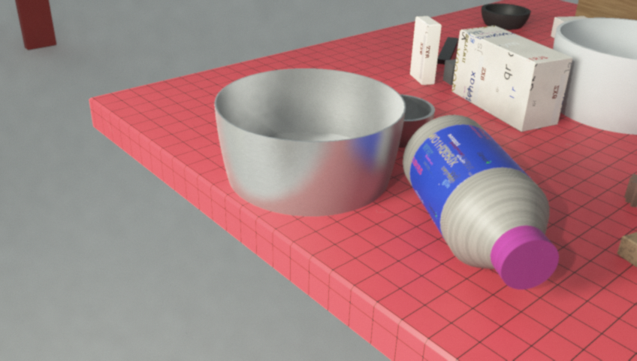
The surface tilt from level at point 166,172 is 90 degrees.
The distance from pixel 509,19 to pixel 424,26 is 23.1 centimeters.
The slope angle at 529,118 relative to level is 90 degrees.
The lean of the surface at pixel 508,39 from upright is 90 degrees.
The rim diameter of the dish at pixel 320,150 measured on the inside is 12.4 centimeters.
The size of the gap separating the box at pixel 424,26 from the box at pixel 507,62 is 2.3 centimeters.
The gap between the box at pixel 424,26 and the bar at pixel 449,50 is 3.8 centimeters.
